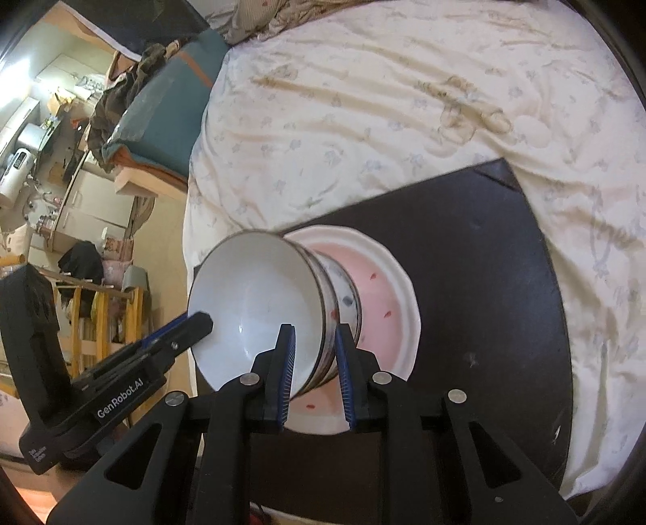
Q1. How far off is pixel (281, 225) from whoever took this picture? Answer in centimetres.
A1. It's 33.1 cm away.

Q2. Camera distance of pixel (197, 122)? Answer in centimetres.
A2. Around 54.1 cm.

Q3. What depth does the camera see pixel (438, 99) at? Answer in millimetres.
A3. Its depth is about 252 mm.

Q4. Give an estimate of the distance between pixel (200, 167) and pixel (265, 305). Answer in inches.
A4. I'd say 17.4 in.

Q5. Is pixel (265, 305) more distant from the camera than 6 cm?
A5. Yes.

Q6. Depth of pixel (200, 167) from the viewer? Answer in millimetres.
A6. 460 mm or so.

